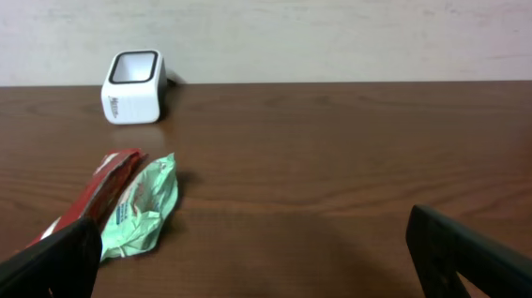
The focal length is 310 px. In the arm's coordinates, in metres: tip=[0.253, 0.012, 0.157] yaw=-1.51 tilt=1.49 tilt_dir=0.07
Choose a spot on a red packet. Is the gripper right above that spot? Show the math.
Red packet: pixel (106, 185)
Where the gripper would land: below the image
Gap right in the image ≈ -0.157 m
Gap up in the image ≈ 0.185 m
Image right, in the arm's axes = (cos(yaw), sin(yaw)) = (cos(-1.51), sin(-1.51)) = (0.061, -0.998)
Image up, in the arm's axes = (-sin(yaw), cos(yaw)) = (0.998, 0.061)
Move = gap right × image right + gap up × image up = -0.157 × (0.061, -0.998) + 0.185 × (0.998, 0.061) = (0.175, 0.168) m
Goal = tip + move = (0.253, 0.012) + (0.175, 0.168) = (0.428, 0.180) m
Length of the move = √(0.175² + 0.168²) = 0.243 m
Lined up (within 0.02 m)? 0.243 ≥ 0.02, so no
